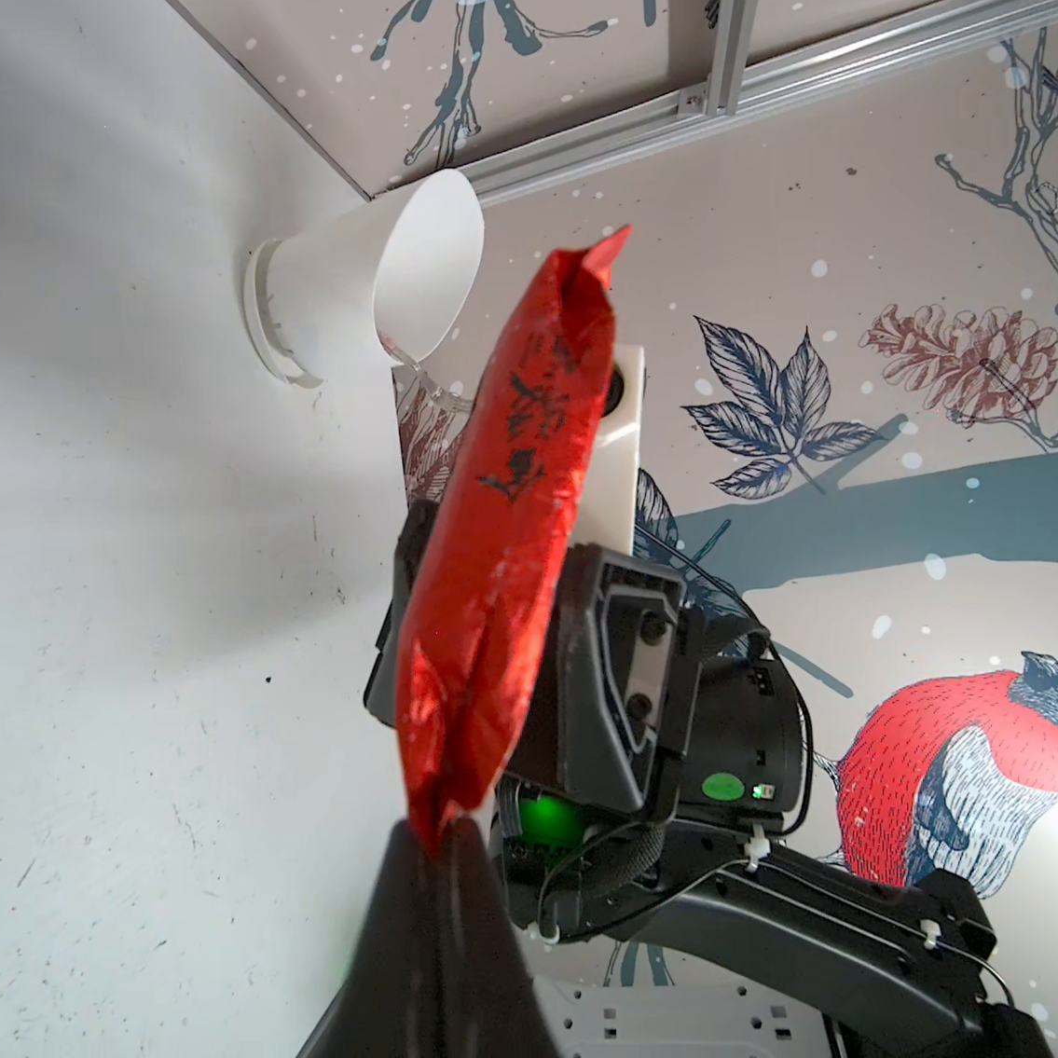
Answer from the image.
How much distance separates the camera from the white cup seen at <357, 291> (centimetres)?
Roughly 45.1 centimetres.
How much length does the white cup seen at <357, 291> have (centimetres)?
Roughly 20.4 centimetres.
